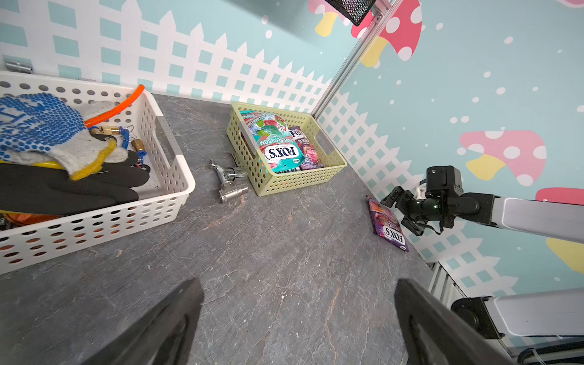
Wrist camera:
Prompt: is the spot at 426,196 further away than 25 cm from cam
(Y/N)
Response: Y.

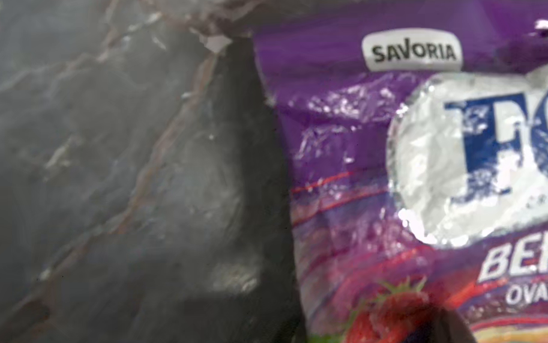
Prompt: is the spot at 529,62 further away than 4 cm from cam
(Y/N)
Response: Y.

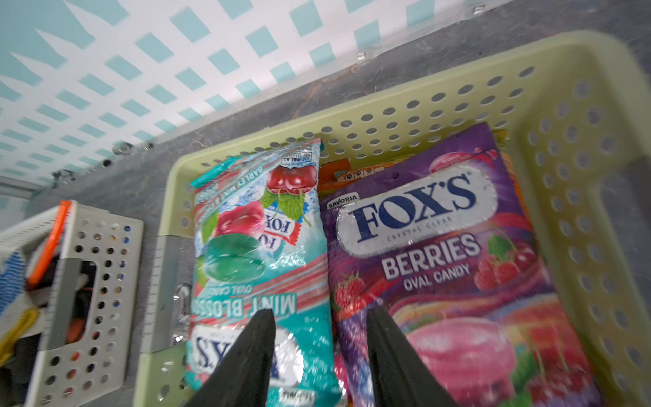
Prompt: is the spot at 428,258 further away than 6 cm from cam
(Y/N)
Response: Y.

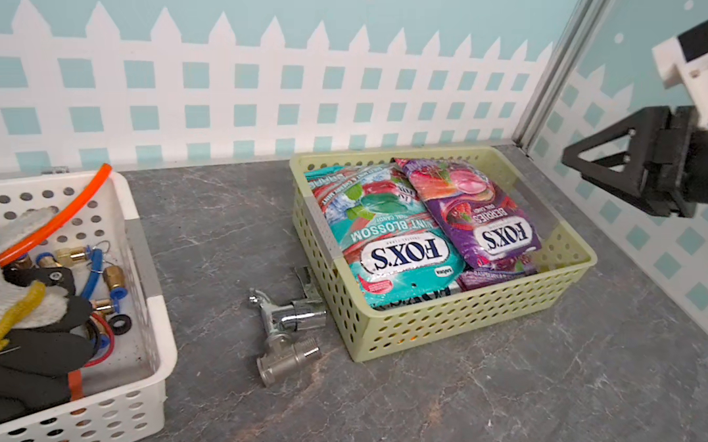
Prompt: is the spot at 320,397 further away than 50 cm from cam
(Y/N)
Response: N.

